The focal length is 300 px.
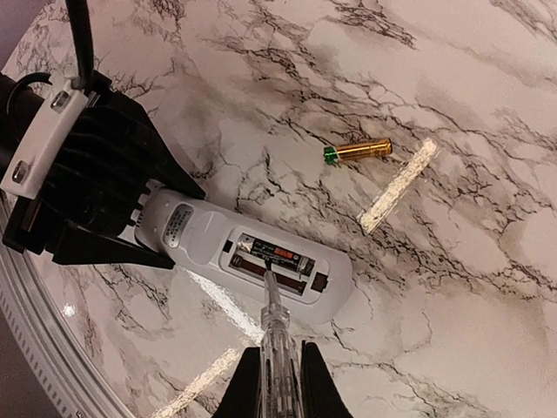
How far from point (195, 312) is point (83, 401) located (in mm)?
193

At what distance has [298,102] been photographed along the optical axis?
0.197 m

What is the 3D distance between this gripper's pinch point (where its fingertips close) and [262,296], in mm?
75

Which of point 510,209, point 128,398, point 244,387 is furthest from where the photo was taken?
point 128,398

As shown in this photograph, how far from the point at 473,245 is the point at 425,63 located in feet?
0.421

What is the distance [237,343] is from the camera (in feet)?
0.630

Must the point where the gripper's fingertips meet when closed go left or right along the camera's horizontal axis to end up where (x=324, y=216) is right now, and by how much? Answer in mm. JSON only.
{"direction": "right", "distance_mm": 31}

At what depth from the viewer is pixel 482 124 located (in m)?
0.163

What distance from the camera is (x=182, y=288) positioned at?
206mm

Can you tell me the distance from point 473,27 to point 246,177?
21.3 cm

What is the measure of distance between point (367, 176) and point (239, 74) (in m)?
0.120

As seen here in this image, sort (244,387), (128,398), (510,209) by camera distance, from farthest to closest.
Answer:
(128,398), (510,209), (244,387)

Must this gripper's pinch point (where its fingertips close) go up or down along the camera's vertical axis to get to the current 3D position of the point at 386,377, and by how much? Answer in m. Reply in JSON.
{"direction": "down", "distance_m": 0.060}

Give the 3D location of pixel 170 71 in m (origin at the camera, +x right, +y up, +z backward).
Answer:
(-0.087, 0.115, -0.229)

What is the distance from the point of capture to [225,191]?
0.670 feet

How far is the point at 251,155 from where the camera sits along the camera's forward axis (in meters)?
0.202

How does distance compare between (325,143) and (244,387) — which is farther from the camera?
(325,143)

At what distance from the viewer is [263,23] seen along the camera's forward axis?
21.1 centimetres

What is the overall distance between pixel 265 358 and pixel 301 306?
77 millimetres

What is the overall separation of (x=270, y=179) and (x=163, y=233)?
0.253 feet

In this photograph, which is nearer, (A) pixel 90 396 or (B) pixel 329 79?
(B) pixel 329 79

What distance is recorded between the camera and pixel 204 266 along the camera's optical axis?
6.78 inches

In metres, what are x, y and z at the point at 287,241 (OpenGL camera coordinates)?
(0.009, -0.020, -0.170)

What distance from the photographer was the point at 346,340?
0.571 feet

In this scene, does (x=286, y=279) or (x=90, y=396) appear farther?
(x=90, y=396)

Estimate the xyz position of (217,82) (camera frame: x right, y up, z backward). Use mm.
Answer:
(-42, 96, -215)

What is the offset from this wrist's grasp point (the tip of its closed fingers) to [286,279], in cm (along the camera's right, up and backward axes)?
(0.6, 1.2, -6.8)
